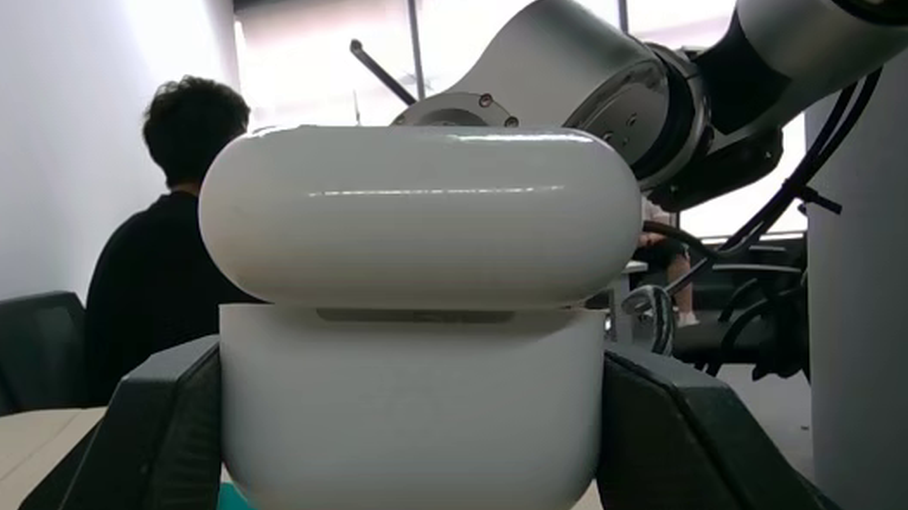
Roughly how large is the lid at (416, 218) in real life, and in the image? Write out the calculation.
True size ≈ 5.3 cm
Edges: (199, 218), (639, 218)
Size in pixels = 639 - 199 = 440 px
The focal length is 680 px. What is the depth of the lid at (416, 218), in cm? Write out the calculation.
Distance from the camera = focal length × true size / size in pixels = 680 × 5.3 / 440 = 8.2 cm
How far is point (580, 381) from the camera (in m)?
0.085
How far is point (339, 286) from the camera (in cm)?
8.1
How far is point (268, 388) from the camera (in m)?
0.087
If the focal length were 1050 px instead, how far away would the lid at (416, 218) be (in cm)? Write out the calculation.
Distance from the camera = focal length × true size / size in pixels = 1050 × 5.3 / 440 = 12.6 cm
